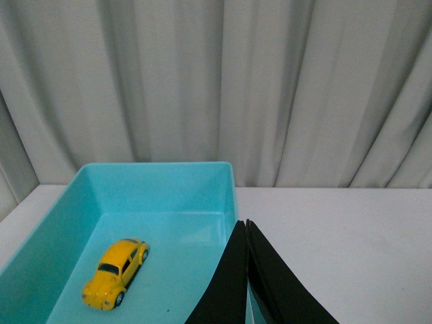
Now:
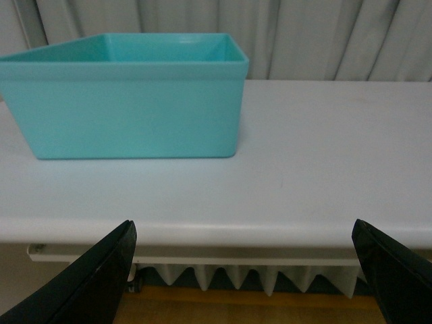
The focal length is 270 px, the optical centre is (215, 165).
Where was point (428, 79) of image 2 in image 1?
out of view
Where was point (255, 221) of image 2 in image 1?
hidden
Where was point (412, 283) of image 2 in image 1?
on the gripper
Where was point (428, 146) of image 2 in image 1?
out of view
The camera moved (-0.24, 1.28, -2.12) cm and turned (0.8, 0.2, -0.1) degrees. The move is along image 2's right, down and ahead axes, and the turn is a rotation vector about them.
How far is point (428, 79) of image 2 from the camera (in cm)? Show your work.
Same point in image 1: out of view, so can't triangulate
Depth by eye ≈ 58.2 cm
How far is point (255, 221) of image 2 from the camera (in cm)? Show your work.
Same point in image 1: hidden, so can't triangulate
Depth by eye ≈ 24.8 cm
